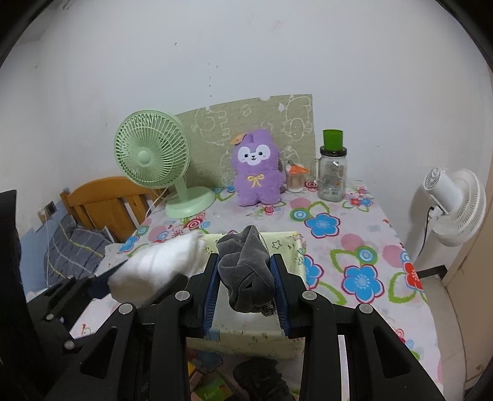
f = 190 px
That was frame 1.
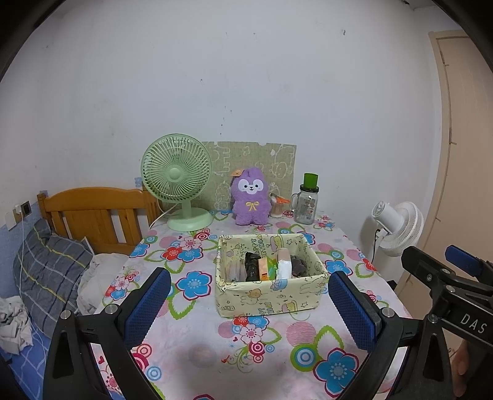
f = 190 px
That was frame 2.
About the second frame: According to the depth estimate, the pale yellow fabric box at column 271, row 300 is 12.0 inches from the camera.
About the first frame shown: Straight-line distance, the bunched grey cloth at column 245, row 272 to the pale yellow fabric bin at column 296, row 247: 6.2 inches.
